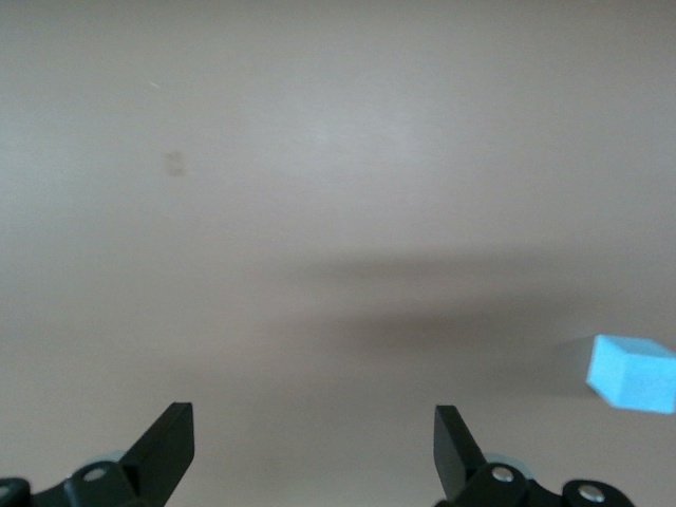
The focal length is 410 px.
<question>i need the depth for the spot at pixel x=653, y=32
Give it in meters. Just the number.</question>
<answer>0.423</answer>
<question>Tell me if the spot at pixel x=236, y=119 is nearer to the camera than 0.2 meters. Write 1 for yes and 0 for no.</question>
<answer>0</answer>
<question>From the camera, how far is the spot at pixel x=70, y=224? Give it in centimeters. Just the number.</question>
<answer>52.3</answer>
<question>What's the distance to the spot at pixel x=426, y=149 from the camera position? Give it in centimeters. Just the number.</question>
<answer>46.5</answer>
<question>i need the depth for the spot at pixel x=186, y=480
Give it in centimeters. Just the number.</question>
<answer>58.1</answer>
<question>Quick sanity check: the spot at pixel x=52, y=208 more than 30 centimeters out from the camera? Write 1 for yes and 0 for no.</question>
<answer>1</answer>
